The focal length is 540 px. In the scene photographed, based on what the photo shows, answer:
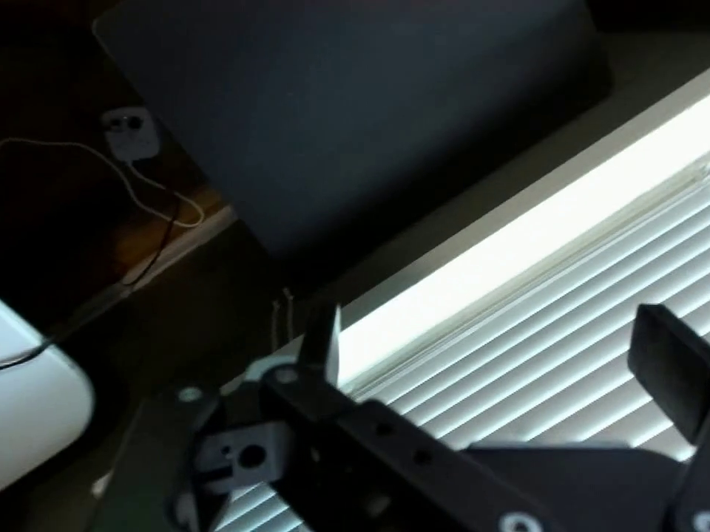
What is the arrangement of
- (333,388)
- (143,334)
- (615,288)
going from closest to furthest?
(333,388)
(615,288)
(143,334)

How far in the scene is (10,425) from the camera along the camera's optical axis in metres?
0.618

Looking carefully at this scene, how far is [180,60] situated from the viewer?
56.5 cm

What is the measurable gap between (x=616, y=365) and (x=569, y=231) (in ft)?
0.457

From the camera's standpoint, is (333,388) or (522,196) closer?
(333,388)

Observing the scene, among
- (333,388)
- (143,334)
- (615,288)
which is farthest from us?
(143,334)

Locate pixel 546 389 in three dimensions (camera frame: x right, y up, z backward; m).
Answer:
(0.160, -0.103, -0.446)

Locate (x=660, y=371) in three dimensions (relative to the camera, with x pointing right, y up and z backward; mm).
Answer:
(81, -28, -140)

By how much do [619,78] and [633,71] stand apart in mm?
20

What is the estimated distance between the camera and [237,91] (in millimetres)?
591

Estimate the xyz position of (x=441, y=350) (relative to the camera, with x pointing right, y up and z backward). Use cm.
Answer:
(8.6, -8.3, -53.0)

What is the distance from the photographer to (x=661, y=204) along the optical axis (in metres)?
0.523

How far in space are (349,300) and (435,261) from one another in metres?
0.150

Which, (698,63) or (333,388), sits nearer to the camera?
(333,388)

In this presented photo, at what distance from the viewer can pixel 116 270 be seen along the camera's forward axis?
4.144ft

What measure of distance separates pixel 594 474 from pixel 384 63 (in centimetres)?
57.6

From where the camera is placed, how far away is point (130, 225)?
1.233 m

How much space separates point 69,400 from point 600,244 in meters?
0.588

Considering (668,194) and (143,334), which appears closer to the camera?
(668,194)

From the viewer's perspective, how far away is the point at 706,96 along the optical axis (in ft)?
1.673

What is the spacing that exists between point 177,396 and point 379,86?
558mm

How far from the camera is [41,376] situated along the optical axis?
1.968 feet

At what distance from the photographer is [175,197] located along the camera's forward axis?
1.220 metres
